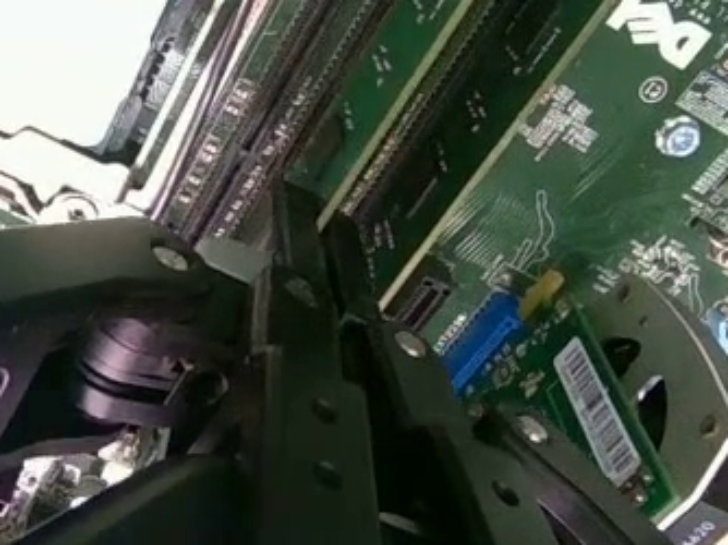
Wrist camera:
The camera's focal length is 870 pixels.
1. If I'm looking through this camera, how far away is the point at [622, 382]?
15.8 centimeters.
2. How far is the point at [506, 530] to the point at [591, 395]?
7.3 centimeters.
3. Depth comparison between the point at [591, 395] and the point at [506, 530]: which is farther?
The point at [591, 395].
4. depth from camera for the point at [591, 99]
17.6 centimeters.
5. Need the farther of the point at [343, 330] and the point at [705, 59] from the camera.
The point at [705, 59].
